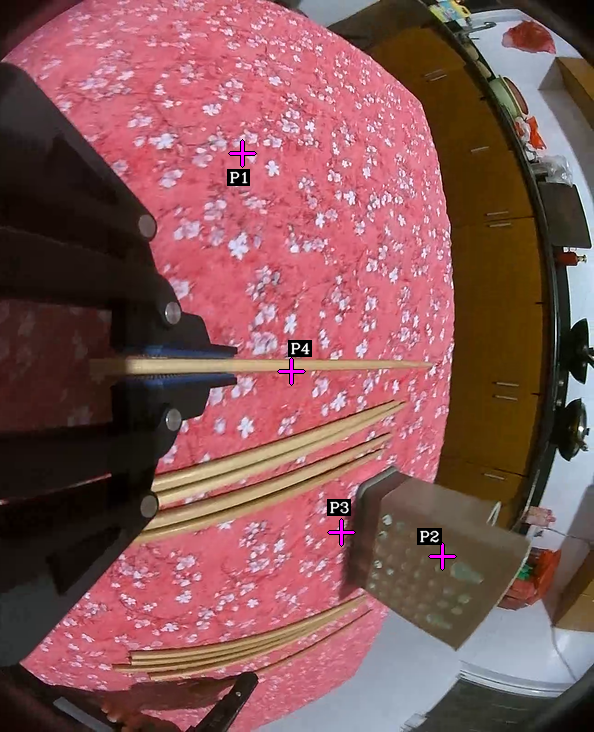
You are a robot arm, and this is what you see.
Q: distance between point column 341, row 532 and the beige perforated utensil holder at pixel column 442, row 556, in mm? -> 88 millimeters.
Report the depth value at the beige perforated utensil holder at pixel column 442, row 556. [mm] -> 138 millimeters.
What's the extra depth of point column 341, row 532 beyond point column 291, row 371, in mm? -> 46 millimeters.
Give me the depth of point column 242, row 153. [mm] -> 120 millimeters.
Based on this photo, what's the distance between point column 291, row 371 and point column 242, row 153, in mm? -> 127 millimeters.
